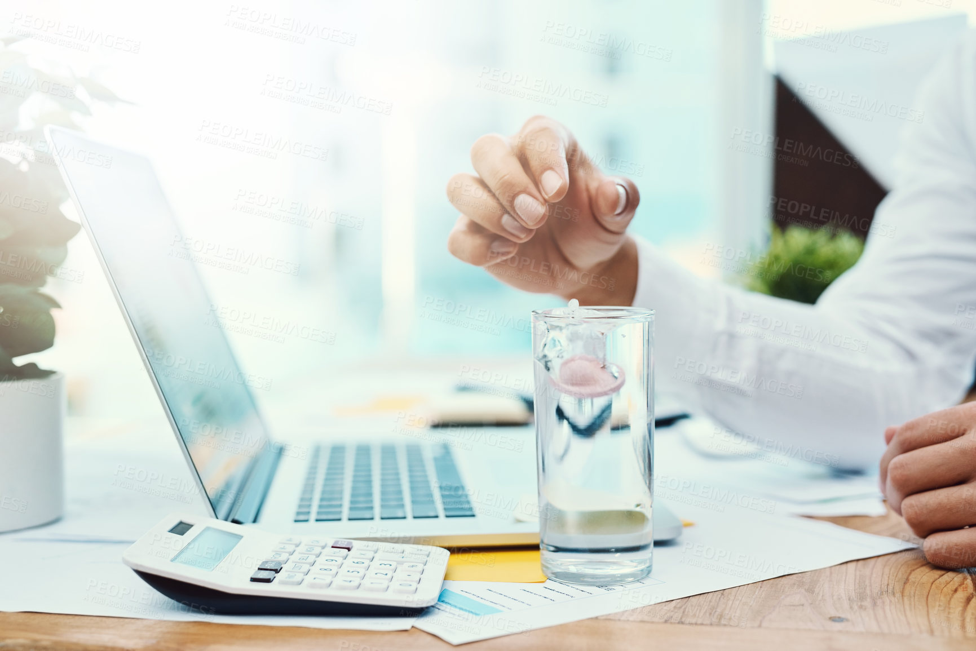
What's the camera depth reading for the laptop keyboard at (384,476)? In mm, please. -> 623
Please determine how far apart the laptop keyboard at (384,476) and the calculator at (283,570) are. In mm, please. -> 178
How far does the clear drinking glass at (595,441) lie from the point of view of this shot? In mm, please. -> 465
